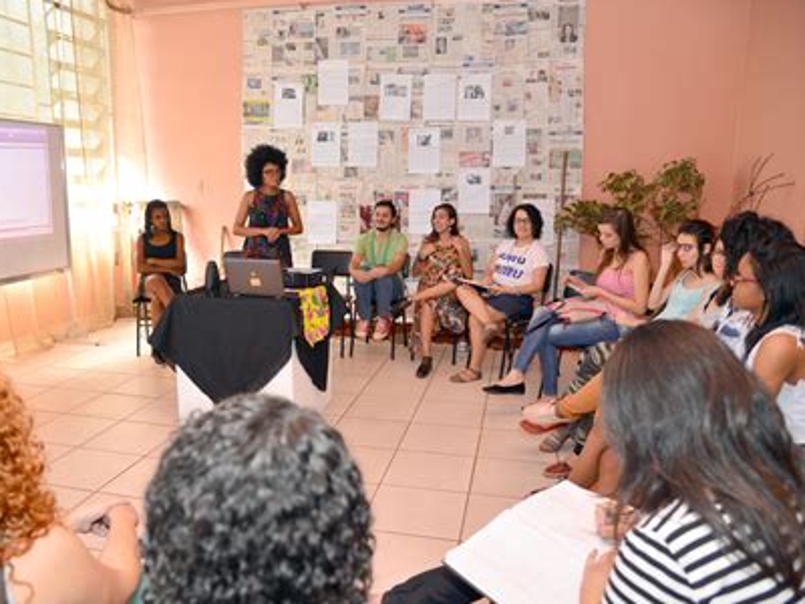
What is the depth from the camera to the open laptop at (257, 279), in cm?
365.2
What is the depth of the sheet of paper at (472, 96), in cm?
558.6
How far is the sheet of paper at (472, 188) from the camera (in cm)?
568.8
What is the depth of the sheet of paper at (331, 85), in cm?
584.0
